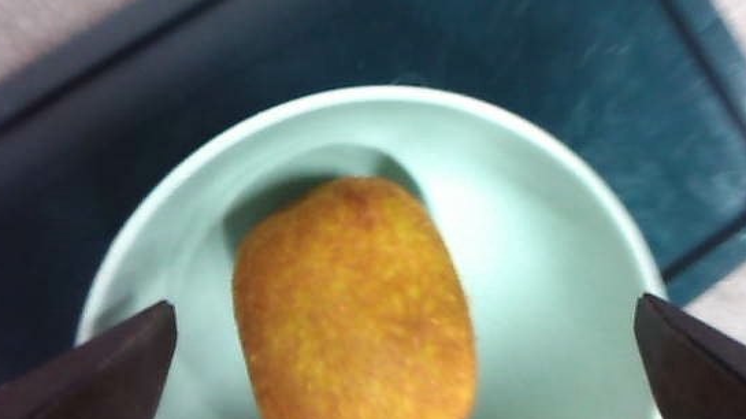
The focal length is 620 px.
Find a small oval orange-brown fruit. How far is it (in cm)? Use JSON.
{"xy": [355, 329], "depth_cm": 13.4}
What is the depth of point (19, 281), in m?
0.171
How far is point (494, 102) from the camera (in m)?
0.185
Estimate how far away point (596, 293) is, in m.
0.158
